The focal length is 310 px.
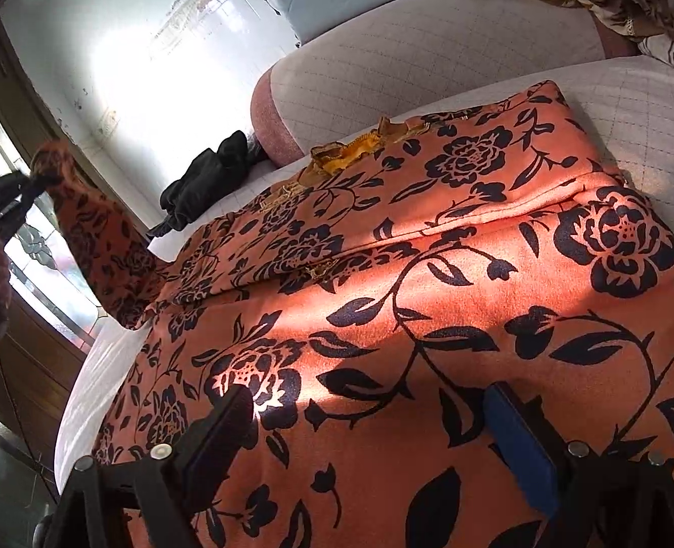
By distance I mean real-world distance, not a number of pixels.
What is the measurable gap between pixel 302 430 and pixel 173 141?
1.176 m

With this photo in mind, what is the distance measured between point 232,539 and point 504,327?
16.1cm

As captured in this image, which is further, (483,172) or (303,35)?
(303,35)

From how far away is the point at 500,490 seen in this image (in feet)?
0.235

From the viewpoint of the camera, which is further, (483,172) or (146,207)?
(146,207)

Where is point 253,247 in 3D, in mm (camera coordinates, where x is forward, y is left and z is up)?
(282, 78, 25)

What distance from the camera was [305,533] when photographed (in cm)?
9.2

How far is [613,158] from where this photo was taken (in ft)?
0.452

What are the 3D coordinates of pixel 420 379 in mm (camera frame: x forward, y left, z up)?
(118, -34, -43)

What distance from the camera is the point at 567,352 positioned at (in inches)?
3.52

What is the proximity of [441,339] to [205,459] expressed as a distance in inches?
4.03

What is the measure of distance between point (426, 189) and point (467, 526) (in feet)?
0.618

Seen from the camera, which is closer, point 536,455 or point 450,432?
point 536,455

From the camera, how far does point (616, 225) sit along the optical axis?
0.329 ft

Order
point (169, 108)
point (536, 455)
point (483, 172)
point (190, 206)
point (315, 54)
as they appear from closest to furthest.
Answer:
point (536, 455) → point (483, 172) → point (315, 54) → point (190, 206) → point (169, 108)

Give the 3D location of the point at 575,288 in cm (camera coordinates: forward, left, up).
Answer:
(10.3, -10.0, -0.4)

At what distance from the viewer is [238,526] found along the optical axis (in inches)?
4.22

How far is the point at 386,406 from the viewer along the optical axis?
11.8 cm

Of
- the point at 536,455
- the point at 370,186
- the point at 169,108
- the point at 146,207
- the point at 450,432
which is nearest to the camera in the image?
the point at 536,455

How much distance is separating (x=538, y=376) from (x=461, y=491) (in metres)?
0.050

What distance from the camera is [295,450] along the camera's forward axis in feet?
0.408

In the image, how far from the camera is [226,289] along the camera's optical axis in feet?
0.832

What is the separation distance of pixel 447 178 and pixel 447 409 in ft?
0.488
